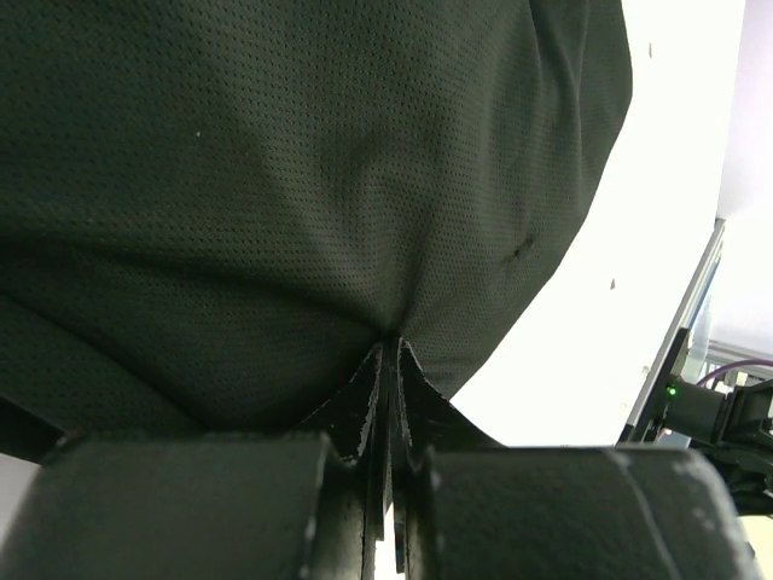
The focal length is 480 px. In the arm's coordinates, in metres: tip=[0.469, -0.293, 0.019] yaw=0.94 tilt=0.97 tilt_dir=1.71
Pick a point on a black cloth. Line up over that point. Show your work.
Black cloth: at (254, 190)
Spot straight below the gripper: (388, 351)
Offset right in the picture: about -0.046 m
Offset up in the picture: about 0.052 m
Picture right, in the arm's axes = (cos(yaw), sin(yaw)) = (cos(0.94), sin(0.94)) = (0.590, 0.808)
Picture up, in the arm's axes = (-sin(yaw), cos(yaw)) = (-0.808, 0.590)
Move = offset right * picture right + offset up * picture up = -0.046 * (0.590, 0.808) + 0.052 * (-0.808, 0.590) = (-0.069, -0.006) m
Goal = tip + move = (0.469, -0.293) + (-0.069, -0.006) = (0.400, -0.299) m
Length of the move = sqrt((-0.069)^2 + (-0.006)^2) = 0.069 m
Lined up to begin with (within 0.02 m)? 0.069 >= 0.02, so no
